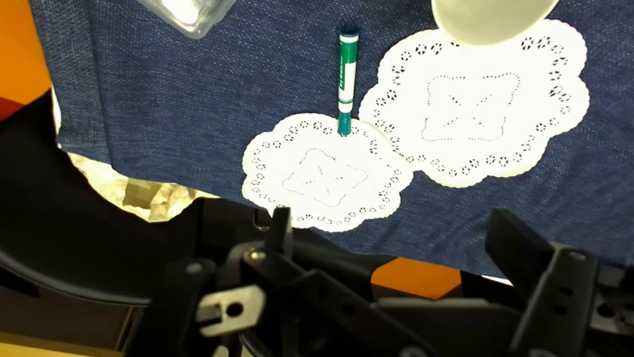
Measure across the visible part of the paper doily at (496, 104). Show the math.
True size ~ 26.2 cm
Endpoints: (359, 116), (588, 96)
Apparent size = sqrt((588 - 359)**2 + (116 - 96)**2) = 230 px
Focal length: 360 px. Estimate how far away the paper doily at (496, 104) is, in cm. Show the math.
Depth = focal length * true size / apparent size = 360 * 26.2 / 230 = 41.0 cm
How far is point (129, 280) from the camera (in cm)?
67.3
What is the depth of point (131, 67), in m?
0.401
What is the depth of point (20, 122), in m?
0.617
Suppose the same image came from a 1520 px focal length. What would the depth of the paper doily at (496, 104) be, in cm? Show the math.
Depth = focal length * true size / apparent size = 1520 * 26.2 / 230 = 173.1 cm
